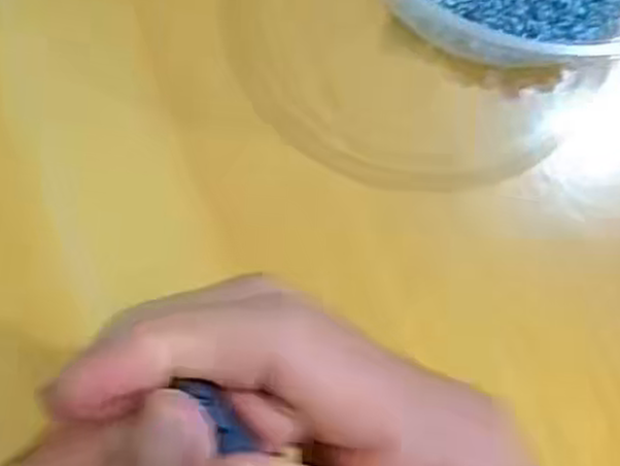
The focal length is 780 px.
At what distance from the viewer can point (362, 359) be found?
0.149 m

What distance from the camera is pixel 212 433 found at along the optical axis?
0.144m

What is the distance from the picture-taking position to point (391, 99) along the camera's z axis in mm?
275

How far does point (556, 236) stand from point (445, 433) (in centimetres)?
13.5

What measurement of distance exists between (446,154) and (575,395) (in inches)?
3.43

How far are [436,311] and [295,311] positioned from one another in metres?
0.118

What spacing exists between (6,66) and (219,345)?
0.163m

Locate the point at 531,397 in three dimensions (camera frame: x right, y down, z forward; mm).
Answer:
(69, 51, 255)

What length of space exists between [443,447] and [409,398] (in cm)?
1.1

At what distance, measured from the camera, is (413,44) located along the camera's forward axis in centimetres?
27.9

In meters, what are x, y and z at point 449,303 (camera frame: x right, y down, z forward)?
(0.045, 0.022, 0.259)

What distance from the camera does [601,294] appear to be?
262mm

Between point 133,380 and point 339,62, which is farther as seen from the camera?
point 339,62

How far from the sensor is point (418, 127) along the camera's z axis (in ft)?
0.894

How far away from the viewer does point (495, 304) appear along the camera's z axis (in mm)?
260

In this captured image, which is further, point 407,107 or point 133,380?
point 407,107

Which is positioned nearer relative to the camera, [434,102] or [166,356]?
[166,356]

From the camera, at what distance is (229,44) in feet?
0.889

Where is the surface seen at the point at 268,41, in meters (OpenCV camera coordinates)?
(-0.015, -0.068, 0.274)

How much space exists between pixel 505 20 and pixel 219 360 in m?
0.173

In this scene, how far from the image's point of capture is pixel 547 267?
0.864 feet
